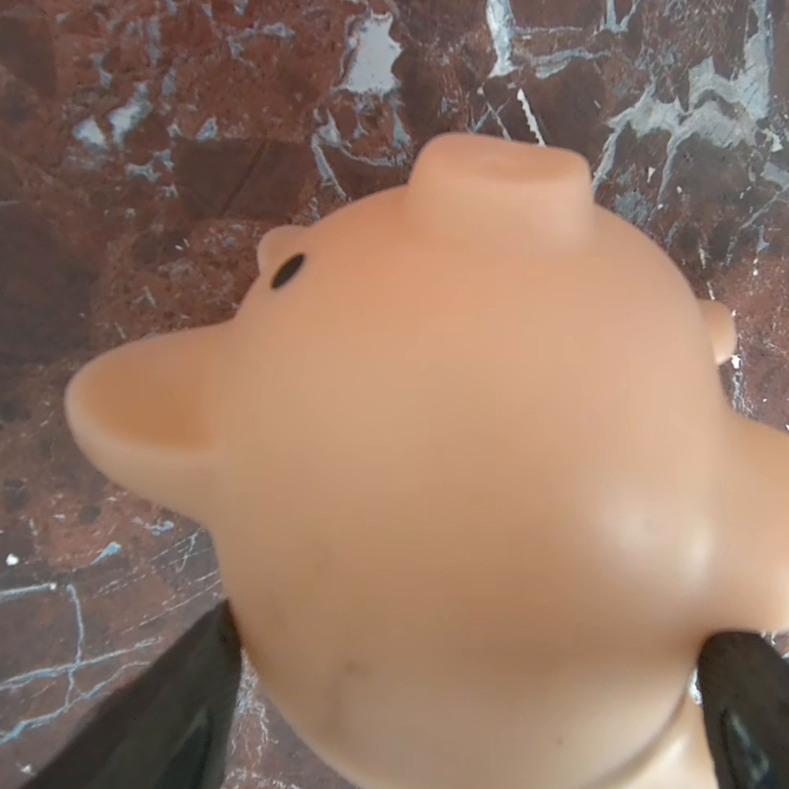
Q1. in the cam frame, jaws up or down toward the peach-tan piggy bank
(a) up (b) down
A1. a

